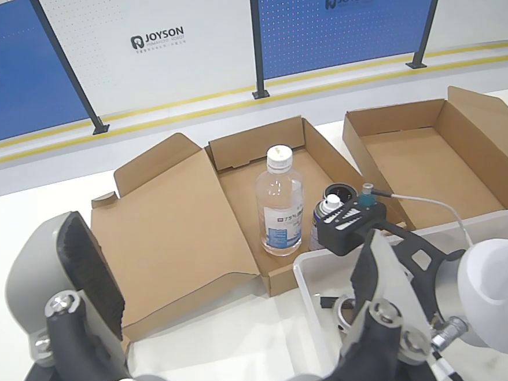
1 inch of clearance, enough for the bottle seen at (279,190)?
No
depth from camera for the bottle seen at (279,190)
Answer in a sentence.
The bottle seen at (279,190) has a depth from the camera of 13.8 inches.
